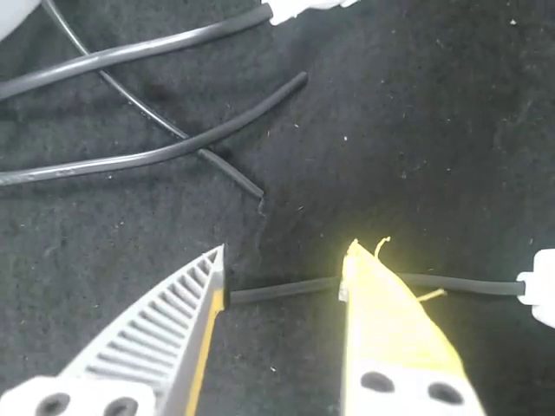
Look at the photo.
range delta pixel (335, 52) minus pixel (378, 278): 43 millimetres.
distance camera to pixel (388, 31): 153 millimetres.
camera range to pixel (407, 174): 152 millimetres.
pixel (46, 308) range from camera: 152 millimetres.
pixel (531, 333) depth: 151 millimetres.
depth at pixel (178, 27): 153 millimetres.
